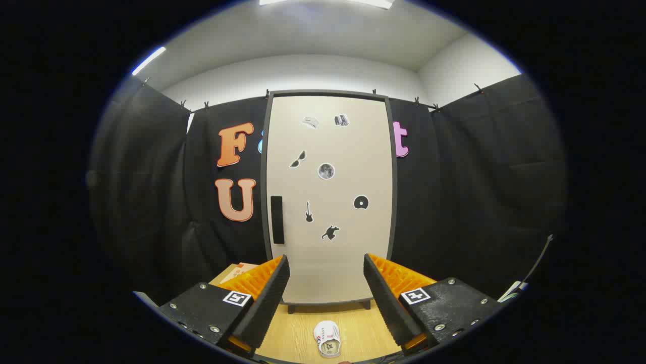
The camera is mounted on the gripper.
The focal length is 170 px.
How much farther than pixel (382, 172) is pixel (393, 258) from the camera? I need it in meters. Roughly is fine. Reply in plain English.
=> Pixel (393, 258) is more remote from the camera than pixel (382, 172) by 0.54 m.
how far away is pixel (286, 300) from the camera in this shot
I need it in meters. Roughly is fine. Reply in plain English.
=> The distance between the lens and pixel (286, 300) is 0.44 m.
Tell me the distance between pixel (291, 76) and pixel (286, 300). I need it in meters. Roughly is fine. Reply in plain English.
=> From pixel (291, 76) to pixel (286, 300) it is 1.69 m.
